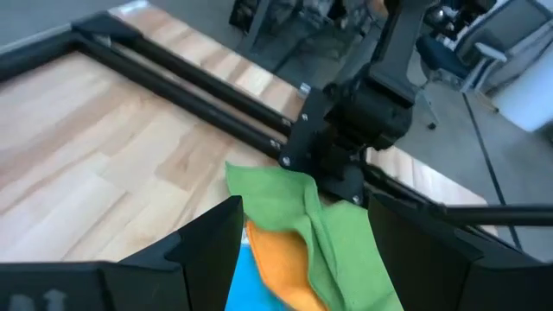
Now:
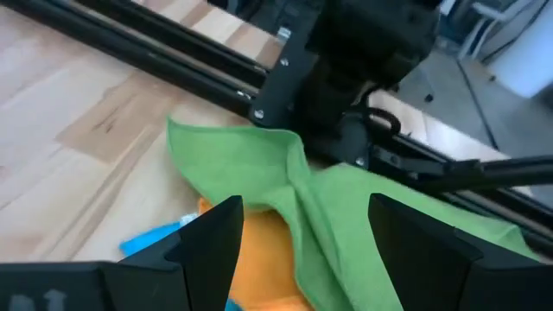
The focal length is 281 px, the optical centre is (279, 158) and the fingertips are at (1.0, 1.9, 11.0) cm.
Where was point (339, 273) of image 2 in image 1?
[336, 277]
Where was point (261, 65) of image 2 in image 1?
[287, 117]
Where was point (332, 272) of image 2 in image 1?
[331, 276]
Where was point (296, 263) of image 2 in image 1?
[309, 269]
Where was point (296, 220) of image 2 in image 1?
[311, 241]
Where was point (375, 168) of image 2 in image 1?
[367, 204]
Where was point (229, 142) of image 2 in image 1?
[265, 180]
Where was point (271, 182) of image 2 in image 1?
[294, 211]
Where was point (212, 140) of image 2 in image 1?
[255, 178]
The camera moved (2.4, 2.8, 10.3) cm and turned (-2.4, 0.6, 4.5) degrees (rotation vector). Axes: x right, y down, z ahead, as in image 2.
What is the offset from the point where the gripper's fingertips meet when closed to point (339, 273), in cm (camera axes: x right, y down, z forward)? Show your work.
Same point in image 1: (336, 277)
Lens distortion: small, but the parallax is too slight for a reliable depth
Estimated depth ≈ 16.8 cm
Right of the camera = (x − centre x) × depth / focal length = (339 − 279) × 16.8 / 281 = 3.6 cm
Down from the camera = (y − centre y) × depth / focal length = (273 − 158) × 16.8 / 281 = 6.9 cm
Offset = (right, down, depth) − fingertips = (3.6, 6.9, 16.8) − (1.0, 1.9, 11.0) = (2.6, 5.0, 5.8) cm
Is that point where the fingertips would close? no
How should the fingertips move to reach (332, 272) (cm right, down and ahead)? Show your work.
Same point in image 1: (331, 276)
Lens distortion: small
Without the rotation = (331, 276) rotated by (2.4, -0.6, -4.5) degrees = (336, 258)
Shift in y = 258 − 272 = -14 px
Pixels from centre = 258 − 158 = 100 px
Depth = (focal length × move down − pixels from centre × move ahead) / shift = (281 × 2.8 − 100 × 10.3) / (-14) = (786.8 − 1030) / (-14) = -243.2 / (-14) = 17.4 cm
Right of the camera = (x − centre x) × depth / focal length = (332 − 279) × 17.4 / 281 = 3.3 cm
Down from the camera = (y − centre y) × depth / focal length = (272 − 158) × 17.4 / 281 = 7.1 cm
Offset = (right, down, depth) − fingertips = (3.3, 7.1, 17.4) − (1.0, 1.9, 11.0) = (2.3, 5.2, 6.4) cm
Is that point where the fingertips would close? no
